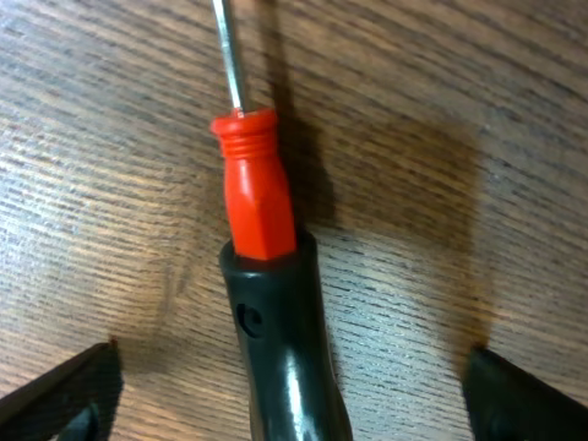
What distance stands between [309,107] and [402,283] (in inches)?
1.70

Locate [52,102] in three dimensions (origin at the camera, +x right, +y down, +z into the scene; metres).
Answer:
(-0.043, -0.021, 0.070)

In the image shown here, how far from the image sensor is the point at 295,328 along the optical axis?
7.2 centimetres

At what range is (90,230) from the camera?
0.082 m

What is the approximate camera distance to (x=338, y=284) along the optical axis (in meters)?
0.087

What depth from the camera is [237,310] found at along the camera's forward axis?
0.234 ft

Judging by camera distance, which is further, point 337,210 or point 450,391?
point 450,391

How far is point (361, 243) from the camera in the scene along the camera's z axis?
0.083 m

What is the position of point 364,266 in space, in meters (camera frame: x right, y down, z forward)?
(0.015, 0.010, 0.085)

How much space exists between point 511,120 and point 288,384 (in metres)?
0.064

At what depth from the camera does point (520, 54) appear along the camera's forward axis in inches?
2.62

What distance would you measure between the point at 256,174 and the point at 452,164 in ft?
0.125

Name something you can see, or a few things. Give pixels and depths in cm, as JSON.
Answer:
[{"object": "screwdriver", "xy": [263, 233], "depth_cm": 6.5}]

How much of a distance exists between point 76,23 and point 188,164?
29 millimetres

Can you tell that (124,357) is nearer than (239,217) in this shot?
No

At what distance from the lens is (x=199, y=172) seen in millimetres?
76

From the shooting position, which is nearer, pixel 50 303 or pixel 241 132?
pixel 241 132

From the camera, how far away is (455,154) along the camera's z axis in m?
0.074
